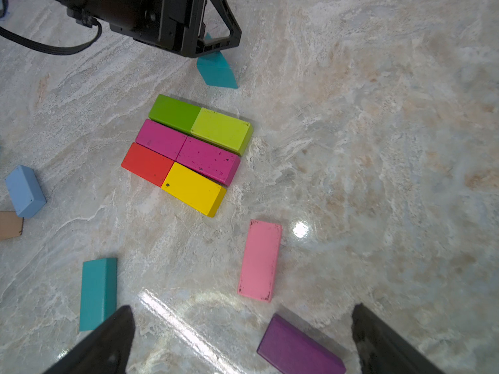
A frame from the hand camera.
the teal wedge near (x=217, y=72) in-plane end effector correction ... 3cm to the left, 9cm up
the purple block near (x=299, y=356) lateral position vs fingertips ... 4cm to the right
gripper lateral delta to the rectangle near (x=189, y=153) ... 6cm to the left
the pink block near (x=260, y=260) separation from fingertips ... 9cm
